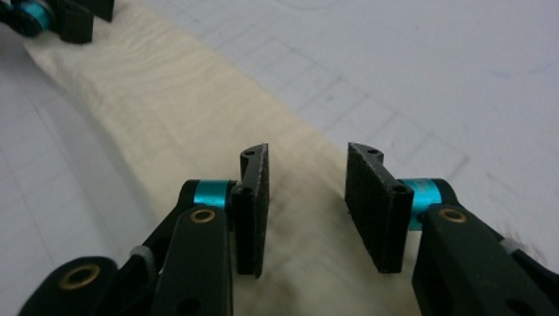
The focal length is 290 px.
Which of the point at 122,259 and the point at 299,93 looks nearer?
the point at 122,259

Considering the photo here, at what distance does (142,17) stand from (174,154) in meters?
0.133

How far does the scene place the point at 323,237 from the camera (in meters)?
0.119

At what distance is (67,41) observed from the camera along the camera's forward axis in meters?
0.185

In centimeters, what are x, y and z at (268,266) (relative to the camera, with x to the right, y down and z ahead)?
(-0.4, 4.3, 11.4)

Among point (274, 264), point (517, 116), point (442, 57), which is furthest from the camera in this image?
point (442, 57)

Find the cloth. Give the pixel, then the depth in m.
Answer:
(162, 98), 0.168 m

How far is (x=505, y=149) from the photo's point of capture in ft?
0.449

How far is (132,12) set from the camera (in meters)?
0.218

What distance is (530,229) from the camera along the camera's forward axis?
116mm

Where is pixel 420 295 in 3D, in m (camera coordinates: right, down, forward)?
(0.035, 0.034, 0.072)

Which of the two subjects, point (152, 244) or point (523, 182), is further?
point (523, 182)

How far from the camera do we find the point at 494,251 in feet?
0.184

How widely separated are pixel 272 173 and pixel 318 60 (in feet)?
0.275

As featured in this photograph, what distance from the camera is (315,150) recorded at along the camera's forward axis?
0.467 feet

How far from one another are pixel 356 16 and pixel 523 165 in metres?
0.137

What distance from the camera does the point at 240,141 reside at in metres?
0.148

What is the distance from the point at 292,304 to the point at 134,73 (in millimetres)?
163
